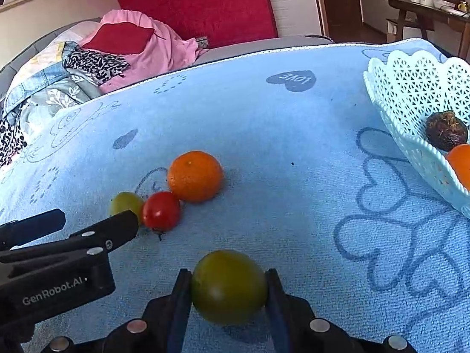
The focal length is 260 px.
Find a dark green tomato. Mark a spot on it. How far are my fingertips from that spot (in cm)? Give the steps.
Where the fingertips would meet: pixel (227, 284), depth ~ 12.9 cm
Dark green tomato: pixel (229, 286), depth ~ 10.0 cm
Ahead = object depth - fingertip depth = 10.0 - 12.9 = -2.9 cm
Right of the fingertips ~ 0.1 cm
Down from the fingertips ~ -0.7 cm
Total distance = sqrt(ahead**2 + right**2 + down**2) = sqrt((-2.9)**2 + 0.1**2 + (-0.7)**2) = 3.0 cm
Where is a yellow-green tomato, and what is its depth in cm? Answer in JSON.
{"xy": [126, 202], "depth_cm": 18.0}
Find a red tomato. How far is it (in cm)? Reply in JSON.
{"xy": [162, 211], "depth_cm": 16.9}
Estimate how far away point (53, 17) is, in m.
1.49
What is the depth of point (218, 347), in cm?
12.2
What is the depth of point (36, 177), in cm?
30.7
